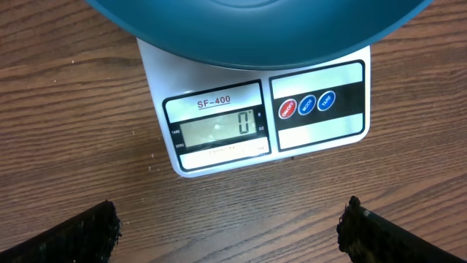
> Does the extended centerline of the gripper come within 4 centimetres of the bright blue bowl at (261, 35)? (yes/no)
No
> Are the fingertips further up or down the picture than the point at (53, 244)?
Up
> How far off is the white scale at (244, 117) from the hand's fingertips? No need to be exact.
3 inches
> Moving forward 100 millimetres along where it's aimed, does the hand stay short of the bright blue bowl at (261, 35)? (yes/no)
No
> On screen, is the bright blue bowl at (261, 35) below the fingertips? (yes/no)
No
